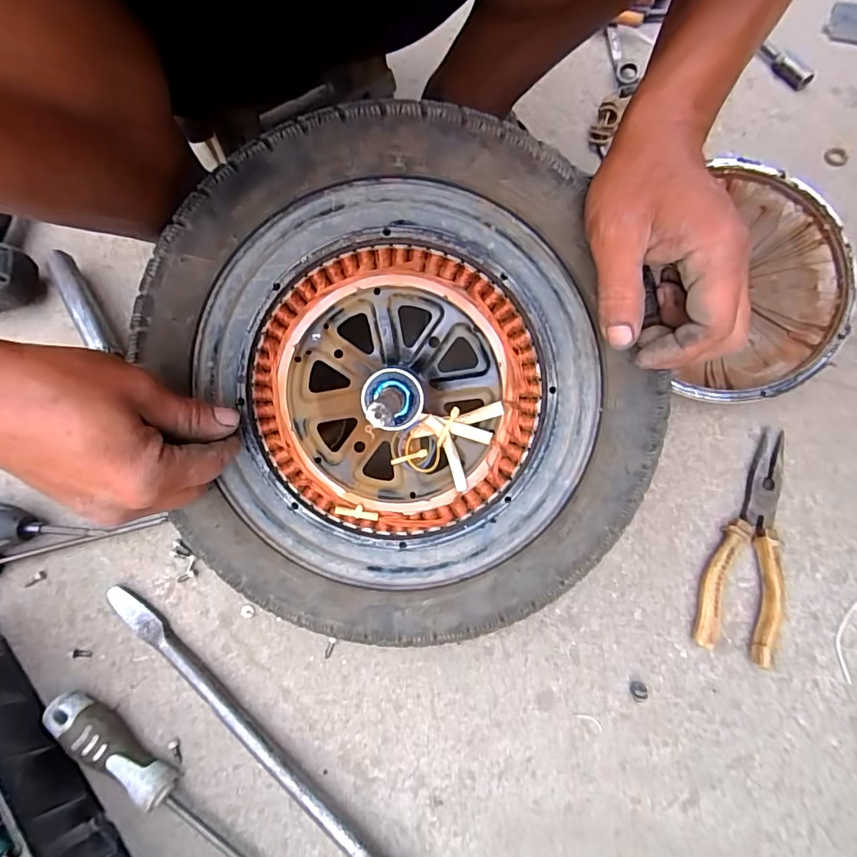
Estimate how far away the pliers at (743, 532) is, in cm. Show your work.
Opposite edges: (765, 427), (768, 669)
Physical span parallel to the image plane ≈ 19.9 cm
Span in the image = sqrt((768 - 765)^2 + (669 - 427)^2) = 242 px
Focal length ≈ 480 px
Depth = focal length * physical span / span in the image = 480 * 19.9 / 242 = 39.5 cm
